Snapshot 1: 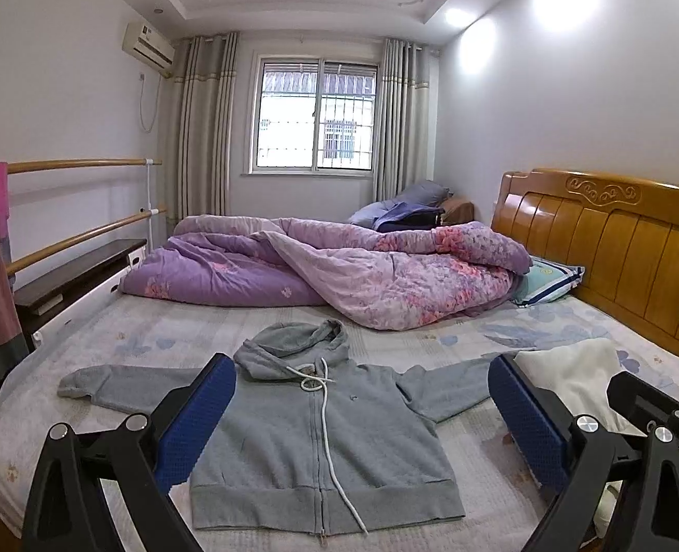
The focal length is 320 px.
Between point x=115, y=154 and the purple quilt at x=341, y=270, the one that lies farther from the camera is point x=115, y=154.
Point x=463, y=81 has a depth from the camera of 2.49 metres.
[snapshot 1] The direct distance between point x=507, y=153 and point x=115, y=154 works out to 3.17 metres.
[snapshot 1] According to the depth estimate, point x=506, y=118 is 1.93 metres from the camera.
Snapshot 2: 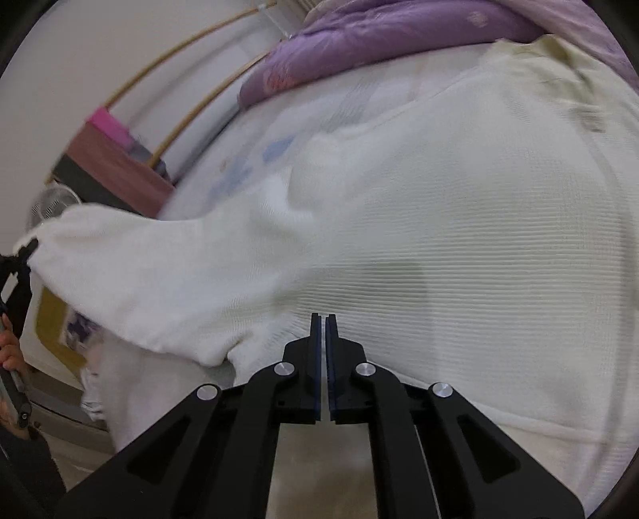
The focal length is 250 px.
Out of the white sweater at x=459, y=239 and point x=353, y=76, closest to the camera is the white sweater at x=459, y=239.
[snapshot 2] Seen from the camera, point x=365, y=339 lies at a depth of 0.13 metres.
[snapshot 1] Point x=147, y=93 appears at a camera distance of 2.39 metres.
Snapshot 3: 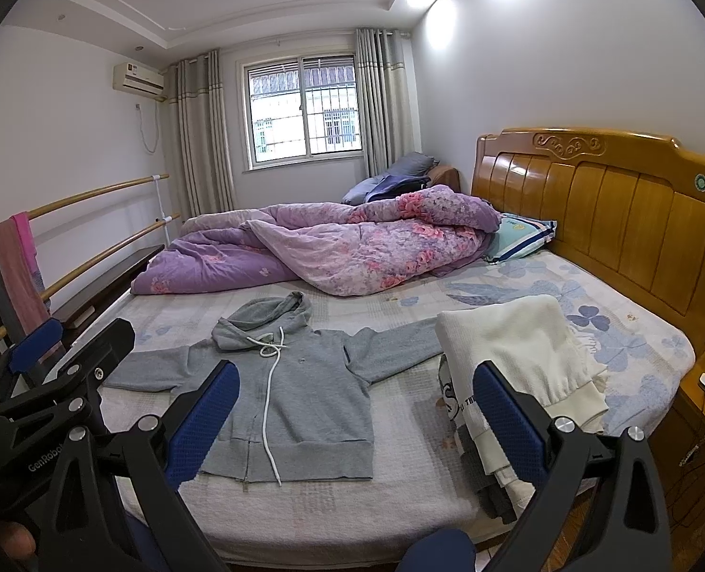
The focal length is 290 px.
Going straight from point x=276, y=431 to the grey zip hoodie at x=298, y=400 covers 0.09 metres.
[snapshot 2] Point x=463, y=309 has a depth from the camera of 0.11 metres.
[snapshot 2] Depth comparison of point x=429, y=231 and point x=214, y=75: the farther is point x=214, y=75.
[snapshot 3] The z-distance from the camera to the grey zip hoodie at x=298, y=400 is 0.57 metres.
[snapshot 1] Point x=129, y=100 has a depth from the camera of 2.09 metres.
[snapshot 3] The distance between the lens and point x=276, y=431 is 0.49 metres.
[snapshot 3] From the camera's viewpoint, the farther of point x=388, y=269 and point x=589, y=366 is point x=388, y=269.
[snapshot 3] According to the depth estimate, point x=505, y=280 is 0.98 metres from the camera.
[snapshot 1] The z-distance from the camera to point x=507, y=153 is 1.99 metres.
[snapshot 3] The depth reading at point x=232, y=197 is 3.12 metres.
